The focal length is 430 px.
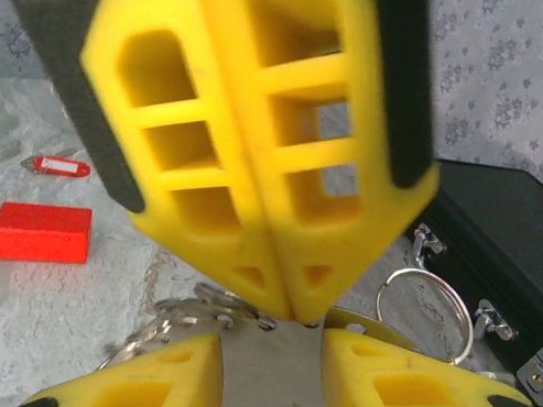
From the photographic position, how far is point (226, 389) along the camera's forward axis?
0.886 ft

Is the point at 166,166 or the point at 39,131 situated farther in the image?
the point at 39,131

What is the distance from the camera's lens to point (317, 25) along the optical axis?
0.178 feet

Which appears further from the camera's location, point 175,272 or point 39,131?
point 39,131

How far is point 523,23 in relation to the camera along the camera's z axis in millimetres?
593

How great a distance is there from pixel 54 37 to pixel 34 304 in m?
0.272

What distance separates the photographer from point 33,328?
0.870ft

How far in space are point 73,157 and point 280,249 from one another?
397 millimetres

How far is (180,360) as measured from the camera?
0.079 metres

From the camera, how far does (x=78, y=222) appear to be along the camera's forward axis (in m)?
0.303

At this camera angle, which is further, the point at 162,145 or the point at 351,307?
the point at 351,307

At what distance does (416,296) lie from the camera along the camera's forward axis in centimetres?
39.1

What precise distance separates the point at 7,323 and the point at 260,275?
25.4 centimetres

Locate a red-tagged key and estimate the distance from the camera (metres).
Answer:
(57, 165), 0.388 metres

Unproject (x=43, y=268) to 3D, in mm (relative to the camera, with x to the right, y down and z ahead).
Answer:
(-160, 46, 301)

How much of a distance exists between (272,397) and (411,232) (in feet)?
0.797

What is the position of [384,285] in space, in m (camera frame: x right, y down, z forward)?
(0.100, 0.072, 0.382)

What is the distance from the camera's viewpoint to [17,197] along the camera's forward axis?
1.140 ft
